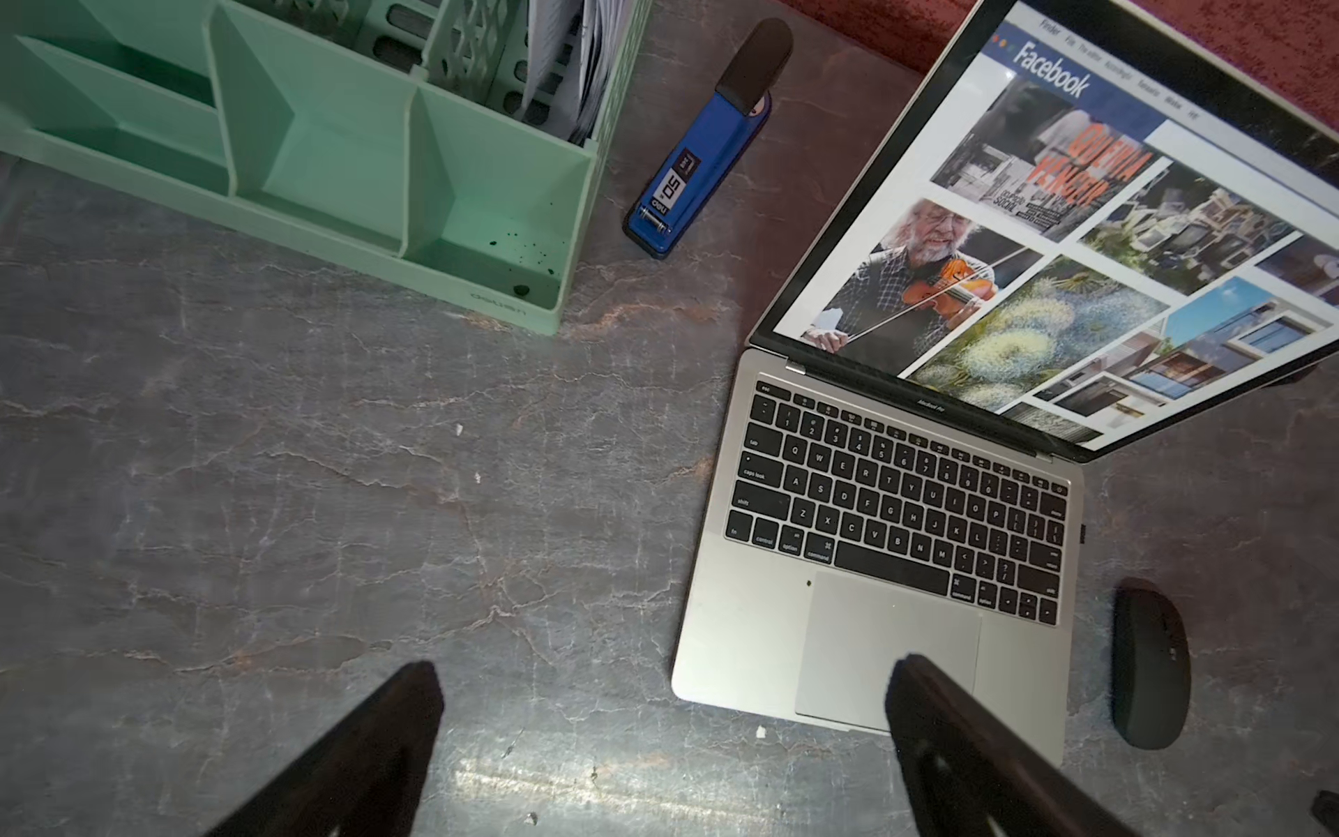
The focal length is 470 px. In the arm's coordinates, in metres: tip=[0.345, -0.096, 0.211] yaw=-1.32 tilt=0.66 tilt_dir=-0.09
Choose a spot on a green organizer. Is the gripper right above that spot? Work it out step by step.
Green organizer: pixel (289, 145)
Spot straight below the gripper: (583, 554)
Gap right in the picture ≈ -0.162 m
Gap up in the picture ≈ 0.208 m
Picture right, in the arm's axes = (cos(yaw), sin(yaw)) = (cos(-1.32), sin(-1.32)) = (0.248, -0.969)
Picture up, in the arm's axes = (-sin(yaw), cos(yaw)) = (0.969, 0.248)
Move = gap right · picture right + gap up · picture up = -0.162 · (0.248, -0.969) + 0.208 · (0.969, 0.248) = (0.161, 0.209) m
New position = tip + move = (0.345, -0.096) + (0.161, 0.209) = (0.506, 0.113) m
Distance to move = √(0.161² + 0.209²) = 0.264 m
Lined up (within 0.02 m)? 0.264 ≥ 0.02, so no
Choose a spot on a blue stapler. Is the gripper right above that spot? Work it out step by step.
Blue stapler: pixel (688, 173)
Spot straight below the gripper: (583, 554)
Gap right in the picture ≈ 0.057 m
Gap up in the picture ≈ 0.217 m
Picture right, in the arm's axes = (cos(yaw), sin(yaw)) = (cos(-1.32), sin(-1.32)) = (0.248, -0.969)
Picture up, in the arm's axes = (-sin(yaw), cos(yaw)) = (0.969, 0.248)
Move = gap right · picture right + gap up · picture up = 0.057 · (0.248, -0.969) + 0.217 · (0.969, 0.248) = (0.224, -0.001) m
New position = tip + move = (0.345, -0.096) + (0.224, -0.001) = (0.569, -0.097) m
Distance to move = √(0.224² + (-0.001)²) = 0.224 m
Lined up (within 0.02 m)? 0.224 ≥ 0.02, so no
